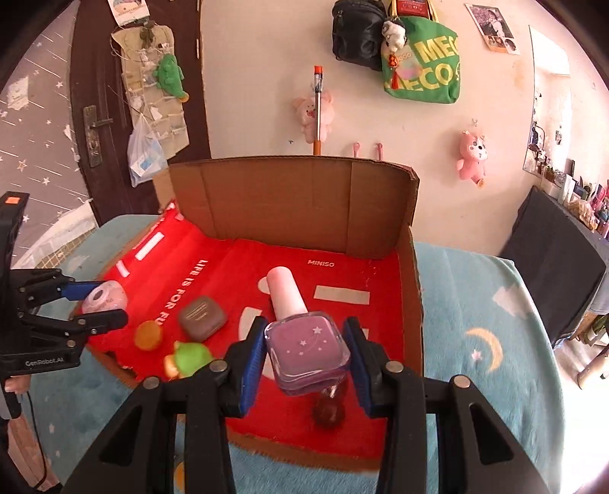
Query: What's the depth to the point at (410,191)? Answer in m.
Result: 0.227 metres
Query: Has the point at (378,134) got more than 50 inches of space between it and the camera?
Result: nope
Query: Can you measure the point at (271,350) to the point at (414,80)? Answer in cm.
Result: 97.5 centimetres
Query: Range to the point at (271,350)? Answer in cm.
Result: 9.8 centimetres
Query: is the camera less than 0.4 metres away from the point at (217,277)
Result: yep
